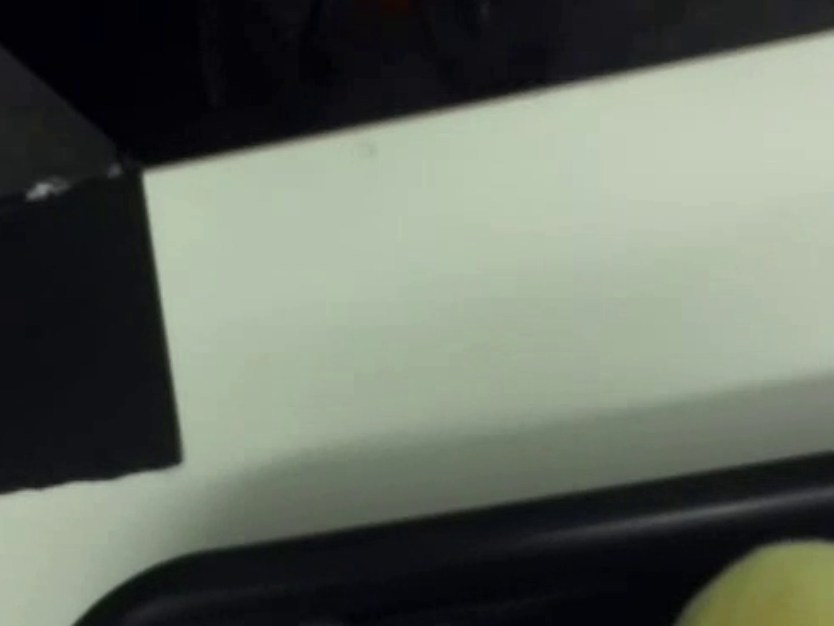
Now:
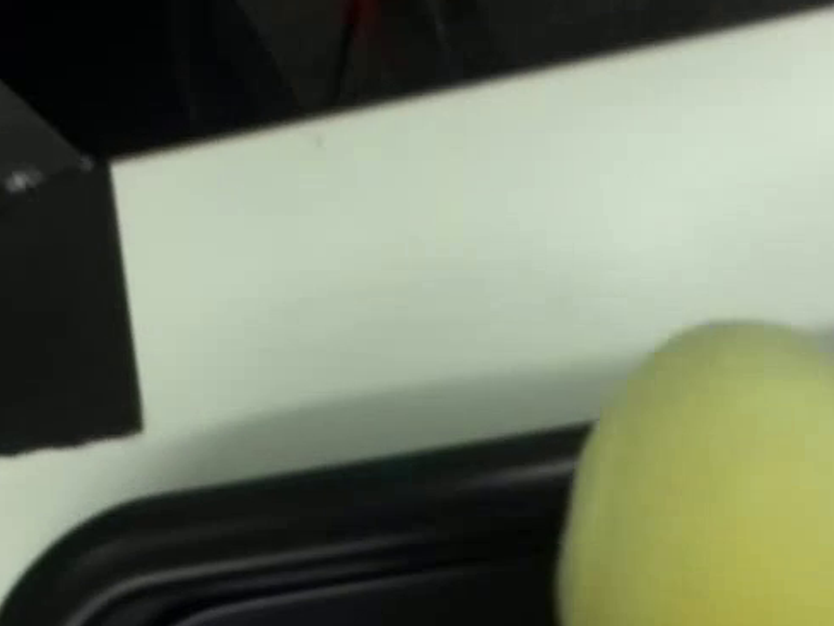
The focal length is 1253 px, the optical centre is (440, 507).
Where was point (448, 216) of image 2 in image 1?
[512, 232]
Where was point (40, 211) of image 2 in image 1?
[63, 221]
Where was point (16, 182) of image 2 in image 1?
[37, 190]
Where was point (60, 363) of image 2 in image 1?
[90, 388]
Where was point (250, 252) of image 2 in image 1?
[296, 269]
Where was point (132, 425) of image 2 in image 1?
[171, 457]
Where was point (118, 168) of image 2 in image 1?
[151, 176]
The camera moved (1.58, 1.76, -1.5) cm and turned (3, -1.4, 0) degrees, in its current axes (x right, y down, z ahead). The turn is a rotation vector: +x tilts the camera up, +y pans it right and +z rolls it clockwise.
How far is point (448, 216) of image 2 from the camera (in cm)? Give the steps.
Match in image 1: (512, 232)
Lens distortion: small
Without the rotation = (512, 232) rotated by (-3, 1.4, 0) degrees = (542, 300)
Disparity in x = 542 - 448 = 94 px
Pixels from centre = 542 - 440 = 102 px
Depth = (focal length * move right - pixels from centre * move ahead) / disparity = (1253 * 1.58 - 102 * (-1.5)) / 94 = (1979.74 - (-153)) / 94 = 2132.74 / 94 = 22.7 cm
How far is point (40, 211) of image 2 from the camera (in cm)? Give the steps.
Match in image 1: (63, 221)
Lens distortion: small
Without the rotation = (63, 221) rotated by (-3, 1.4, 0) degrees = (100, 291)
Disparity in y = 291 - 211 = 80 px
Pixels from centre = 291 - 507 = -216 px
Depth = (focal length * move down - pixels from centre * move ahead) / disparity = (1253 * 1.76 - (-216) * (-1.5)) / 80 = (2205.28 - 324) / 80 = 1881.28 / 80 = 23.5 cm
